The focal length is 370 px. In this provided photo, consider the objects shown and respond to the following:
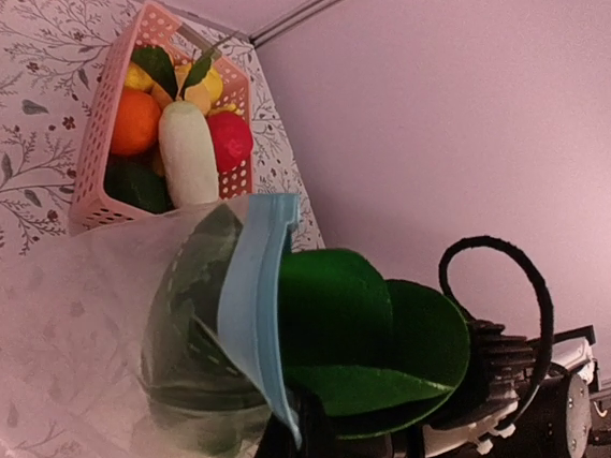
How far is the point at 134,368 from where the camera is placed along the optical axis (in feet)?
0.962

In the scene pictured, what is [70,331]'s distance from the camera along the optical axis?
0.918 feet

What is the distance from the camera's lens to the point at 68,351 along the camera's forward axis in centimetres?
27.1

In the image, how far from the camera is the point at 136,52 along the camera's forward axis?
1.153 ft

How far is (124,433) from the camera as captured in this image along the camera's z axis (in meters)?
0.264

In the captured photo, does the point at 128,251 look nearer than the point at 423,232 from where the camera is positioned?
Yes

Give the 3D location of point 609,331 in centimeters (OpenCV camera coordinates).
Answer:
(64.9, 22.2, 57.6)

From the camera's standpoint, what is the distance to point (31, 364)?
0.238 meters

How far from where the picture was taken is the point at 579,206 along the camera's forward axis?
1.900 ft

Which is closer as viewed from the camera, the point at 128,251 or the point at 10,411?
the point at 10,411

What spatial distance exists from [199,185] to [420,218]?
0.515 meters

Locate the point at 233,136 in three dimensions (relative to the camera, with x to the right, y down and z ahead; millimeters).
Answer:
(-85, -110, 421)

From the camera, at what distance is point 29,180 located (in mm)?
279

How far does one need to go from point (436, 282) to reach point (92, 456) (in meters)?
0.689

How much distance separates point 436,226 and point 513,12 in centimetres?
48.0

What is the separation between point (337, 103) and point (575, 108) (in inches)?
19.81

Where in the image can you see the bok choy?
[371, 340]

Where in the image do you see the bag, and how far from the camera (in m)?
[55,325], 0.269 m

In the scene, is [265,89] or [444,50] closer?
[444,50]
